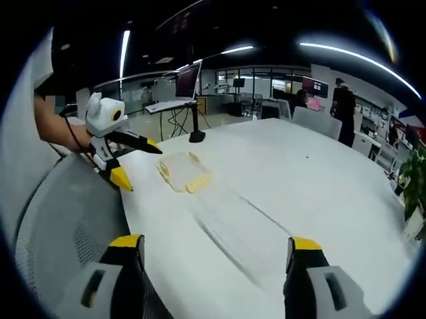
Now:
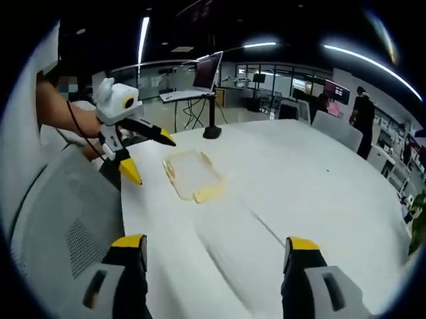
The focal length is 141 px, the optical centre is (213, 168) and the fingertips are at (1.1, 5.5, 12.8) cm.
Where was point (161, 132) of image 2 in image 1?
[147, 142]
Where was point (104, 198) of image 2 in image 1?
[103, 200]
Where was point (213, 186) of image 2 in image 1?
[203, 178]
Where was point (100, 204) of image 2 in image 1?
[99, 207]
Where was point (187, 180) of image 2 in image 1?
[179, 176]
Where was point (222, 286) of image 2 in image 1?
[224, 260]
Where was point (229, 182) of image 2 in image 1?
[217, 174]
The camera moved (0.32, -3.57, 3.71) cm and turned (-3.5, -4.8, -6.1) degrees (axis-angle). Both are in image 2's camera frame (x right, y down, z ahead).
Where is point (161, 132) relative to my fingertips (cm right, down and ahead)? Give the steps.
In image 1: (147, 142)
Lens distortion: small
With the camera's turn undone = (147, 142) rotated by (3.5, 4.8, 6.1) degrees = (164, 128)
Parallax in y = 128 - 132 = -4 px, too small to triangulate
Depth by eye ≈ 27.8 cm
Right of the camera ≈ -11.0 cm
Down from the camera ≈ -7.7 cm
Offset = (right, down, depth) - fingertips = (-11.0, -7.7, 27.8) - (1.1, 5.5, 12.8) = (-12.1, -13.2, 15.0) cm
If I closed now, would that point be between the fingertips? no
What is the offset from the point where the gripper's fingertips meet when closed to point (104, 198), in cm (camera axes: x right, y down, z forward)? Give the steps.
In image 1: (103, 200)
Lens distortion: too large to triangulate
Depth by eye ≈ 22.9 cm
Right of the camera ≈ -23.1 cm
Down from the camera ≈ 6.4 cm
Offset = (right, down, depth) - fingertips = (-23.1, 6.4, 22.9) - (1.1, 5.5, 12.8) = (-24.2, 0.9, 10.1) cm
If I closed now, would that point be between the fingertips? no
